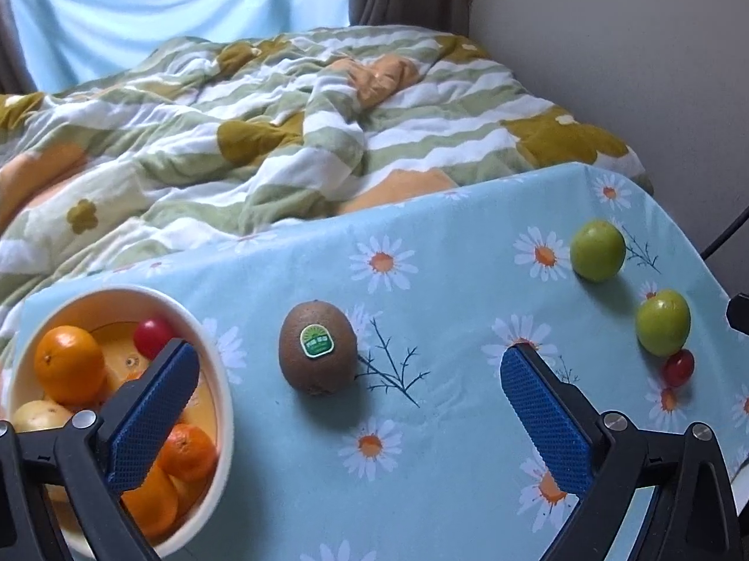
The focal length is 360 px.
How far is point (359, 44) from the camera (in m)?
0.98
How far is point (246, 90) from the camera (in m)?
0.83
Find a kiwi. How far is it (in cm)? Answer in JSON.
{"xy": [319, 359], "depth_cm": 20.3}
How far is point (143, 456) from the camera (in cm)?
6.7
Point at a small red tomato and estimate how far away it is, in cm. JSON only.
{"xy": [149, 337], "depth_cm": 21.0}
